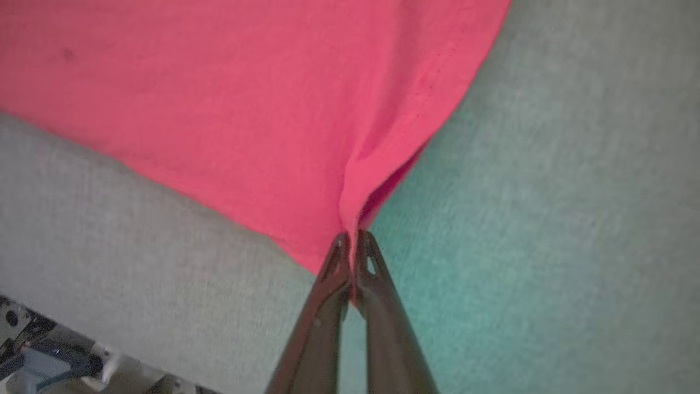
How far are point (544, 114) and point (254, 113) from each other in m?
0.112

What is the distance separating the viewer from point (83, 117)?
4.27 inches

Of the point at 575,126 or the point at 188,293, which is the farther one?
the point at 188,293

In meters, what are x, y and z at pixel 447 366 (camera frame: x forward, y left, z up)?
(0.122, -0.044, -0.067)

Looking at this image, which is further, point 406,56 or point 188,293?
point 188,293

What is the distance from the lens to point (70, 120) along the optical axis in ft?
0.358

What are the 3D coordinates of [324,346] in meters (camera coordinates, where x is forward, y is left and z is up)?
(0.063, 0.006, -0.029)

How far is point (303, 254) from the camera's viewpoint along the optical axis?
0.115 metres

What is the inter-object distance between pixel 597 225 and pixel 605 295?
1.19 inches

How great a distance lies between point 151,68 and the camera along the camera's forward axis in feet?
0.341

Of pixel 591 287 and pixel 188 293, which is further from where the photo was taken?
pixel 188 293

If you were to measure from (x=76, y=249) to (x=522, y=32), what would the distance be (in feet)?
0.741

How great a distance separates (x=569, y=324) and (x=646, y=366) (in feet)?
0.140

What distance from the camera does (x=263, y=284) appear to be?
4.87 inches

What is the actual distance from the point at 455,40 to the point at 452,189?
5.4 cm

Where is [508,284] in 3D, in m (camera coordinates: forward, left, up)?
(0.113, -0.067, -0.028)

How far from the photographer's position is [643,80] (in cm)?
9.8

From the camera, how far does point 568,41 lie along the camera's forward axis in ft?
0.323

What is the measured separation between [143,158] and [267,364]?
0.111 m

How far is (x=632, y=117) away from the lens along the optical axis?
0.100 metres

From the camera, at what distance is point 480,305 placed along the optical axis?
11.5 centimetres
